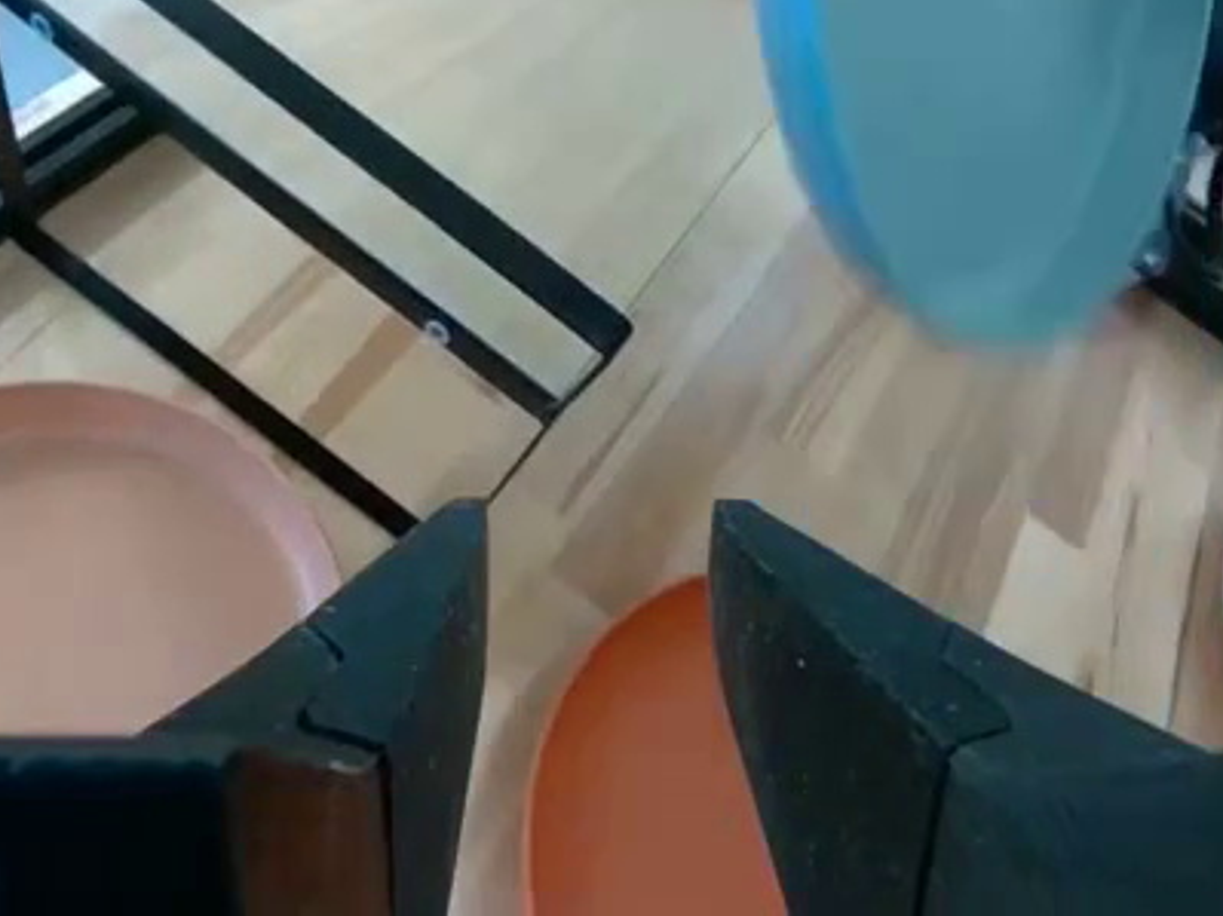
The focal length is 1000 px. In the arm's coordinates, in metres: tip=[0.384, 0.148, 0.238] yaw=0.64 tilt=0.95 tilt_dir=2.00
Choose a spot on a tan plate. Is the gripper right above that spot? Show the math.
Tan plate: at (41, 552)
Going straight down, the gripper lands at: (330, 846)
Offset right in the picture ≈ -0.104 m
Offset up in the picture ≈ 0.083 m
Picture right, in the arm's axes = (cos(yaw), sin(yaw)) = (cos(0.64), sin(0.64)) = (0.802, 0.597)
Picture up, in the arm's axes = (-sin(yaw), cos(yaw)) = (-0.597, 0.802)
Move = offset right × picture right + offset up × picture up = -0.104 × (0.802, 0.597) + 0.083 × (-0.597, 0.802) = (-0.133, 0.004) m
Target = tip + move = (0.384, 0.148) + (-0.133, 0.004) = (0.251, 0.152) m
Distance to move = √((-0.133)² + 0.004²) = 0.133 m
Lined up (within 0.02 m)? 0.133 ≥ 0.02, so no
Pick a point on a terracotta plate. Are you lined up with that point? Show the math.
Terracotta plate: at (648, 844)
Going straight down, the gripper lands at: (330, 846)
Offset right in the picture ≈ 0.105 m
Offset up in the picture ≈ 0.004 m
Picture right, in the arm's axes = (cos(yaw), sin(yaw)) = (cos(0.64), sin(0.64)) = (0.802, 0.597)
Picture up, in the arm's axes = (-sin(yaw), cos(yaw)) = (-0.597, 0.802)
Move = offset right × picture right + offset up × picture up = 0.105 × (0.802, 0.597) + 0.004 × (-0.597, 0.802) = (0.082, 0.066) m
Target = tip + move = (0.384, 0.148) + (0.082, 0.066) = (0.466, 0.214) m
Distance to move = √(0.082² + 0.066²) = 0.105 m
Lined up (within 0.02 m)? 0.105 ≥ 0.02, so no
